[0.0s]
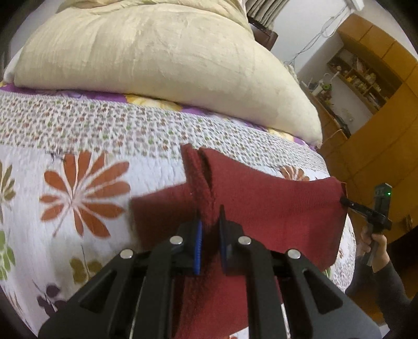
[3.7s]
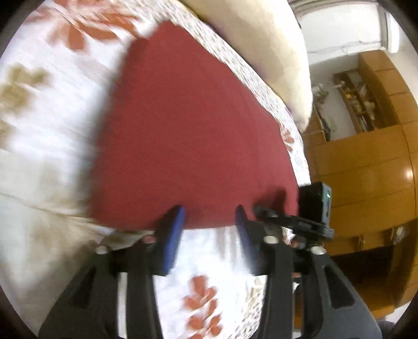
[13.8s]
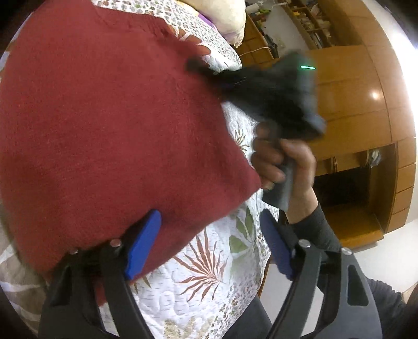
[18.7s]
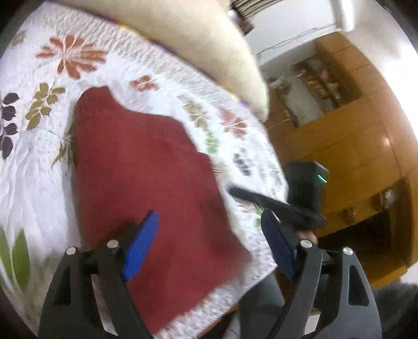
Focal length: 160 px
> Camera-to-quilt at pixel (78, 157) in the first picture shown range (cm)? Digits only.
21.8
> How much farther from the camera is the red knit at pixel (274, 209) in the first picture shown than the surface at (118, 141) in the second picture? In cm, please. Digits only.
9.5
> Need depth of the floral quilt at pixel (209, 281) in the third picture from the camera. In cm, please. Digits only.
17.3
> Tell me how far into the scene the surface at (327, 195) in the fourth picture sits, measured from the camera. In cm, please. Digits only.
146.3
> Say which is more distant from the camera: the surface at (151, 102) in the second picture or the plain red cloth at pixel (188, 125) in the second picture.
plain red cloth at pixel (188, 125) in the second picture
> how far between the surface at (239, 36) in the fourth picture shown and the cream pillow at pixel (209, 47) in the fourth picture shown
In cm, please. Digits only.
20.5
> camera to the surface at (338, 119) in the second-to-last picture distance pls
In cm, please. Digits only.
114.3
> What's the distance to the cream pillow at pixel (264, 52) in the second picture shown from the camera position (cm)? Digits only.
40.9
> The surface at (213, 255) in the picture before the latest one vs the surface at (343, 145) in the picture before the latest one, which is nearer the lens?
surface at (213, 255) in the picture before the latest one
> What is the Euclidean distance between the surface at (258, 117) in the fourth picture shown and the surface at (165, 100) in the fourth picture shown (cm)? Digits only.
89.6
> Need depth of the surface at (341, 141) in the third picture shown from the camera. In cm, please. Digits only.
120.3
